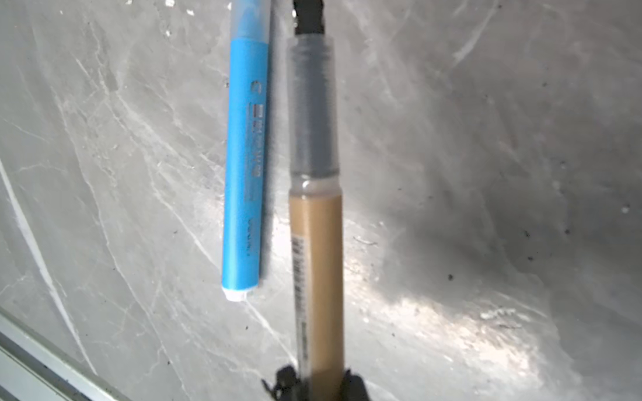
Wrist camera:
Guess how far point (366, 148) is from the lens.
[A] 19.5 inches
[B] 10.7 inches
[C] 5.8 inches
[C]
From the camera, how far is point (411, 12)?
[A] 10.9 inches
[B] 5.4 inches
[B]
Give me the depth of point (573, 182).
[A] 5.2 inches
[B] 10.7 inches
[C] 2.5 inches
[A]
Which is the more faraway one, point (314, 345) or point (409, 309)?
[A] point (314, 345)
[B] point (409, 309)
[B]
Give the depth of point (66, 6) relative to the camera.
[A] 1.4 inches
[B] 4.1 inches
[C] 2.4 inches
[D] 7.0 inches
[D]
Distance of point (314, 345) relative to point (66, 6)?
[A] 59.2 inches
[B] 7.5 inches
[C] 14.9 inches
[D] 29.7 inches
[B]
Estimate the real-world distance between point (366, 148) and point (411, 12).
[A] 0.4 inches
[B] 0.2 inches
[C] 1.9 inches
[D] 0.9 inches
[C]
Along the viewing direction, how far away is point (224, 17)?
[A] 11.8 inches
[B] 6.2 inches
[B]
